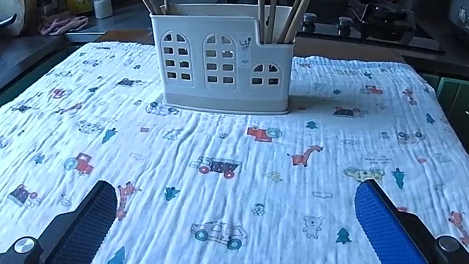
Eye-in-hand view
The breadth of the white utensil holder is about 0.186 m.
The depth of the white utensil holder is 0.389 m.
